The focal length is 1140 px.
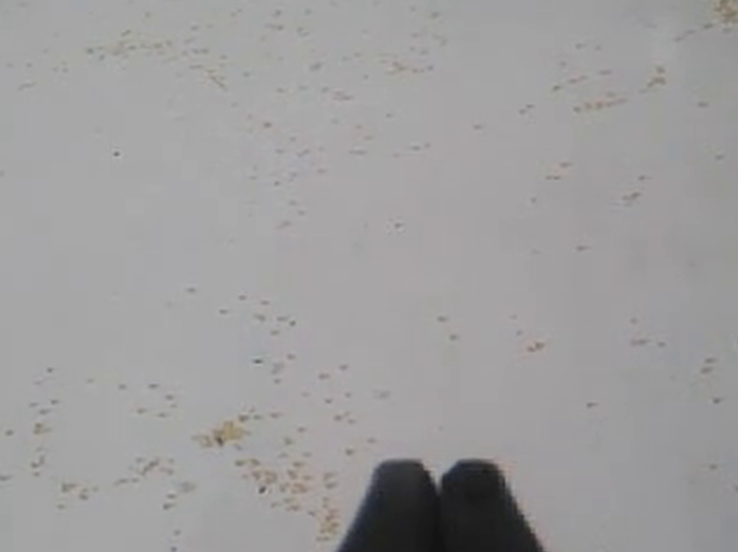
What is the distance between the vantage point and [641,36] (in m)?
0.388

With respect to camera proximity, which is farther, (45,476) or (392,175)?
(392,175)

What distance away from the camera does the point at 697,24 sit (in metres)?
0.383

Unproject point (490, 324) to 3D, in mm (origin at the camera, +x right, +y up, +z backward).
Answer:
(33, -13, -312)

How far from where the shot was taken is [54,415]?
0.334 m

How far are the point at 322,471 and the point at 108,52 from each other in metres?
0.257

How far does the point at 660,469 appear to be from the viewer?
26.6 centimetres

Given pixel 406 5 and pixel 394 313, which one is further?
pixel 406 5

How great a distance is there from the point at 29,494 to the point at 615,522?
15.7 centimetres

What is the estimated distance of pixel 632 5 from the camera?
401mm

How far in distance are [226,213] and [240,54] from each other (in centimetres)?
9.7

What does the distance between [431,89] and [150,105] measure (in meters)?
0.115

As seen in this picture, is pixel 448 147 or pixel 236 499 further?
pixel 448 147

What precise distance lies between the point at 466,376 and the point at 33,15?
32.1 centimetres

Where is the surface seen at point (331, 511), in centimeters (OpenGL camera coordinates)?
(-0.9, -5.7, -28.3)

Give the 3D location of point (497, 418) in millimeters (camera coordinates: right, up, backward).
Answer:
(32, -36, -289)

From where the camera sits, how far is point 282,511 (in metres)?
0.287

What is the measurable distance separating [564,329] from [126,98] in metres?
0.225

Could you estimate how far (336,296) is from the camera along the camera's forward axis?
1.108 ft

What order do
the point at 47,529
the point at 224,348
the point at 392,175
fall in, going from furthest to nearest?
1. the point at 392,175
2. the point at 224,348
3. the point at 47,529

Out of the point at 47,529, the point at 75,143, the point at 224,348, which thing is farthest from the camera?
the point at 75,143

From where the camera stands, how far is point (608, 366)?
0.291 m

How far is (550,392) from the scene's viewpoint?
290 mm
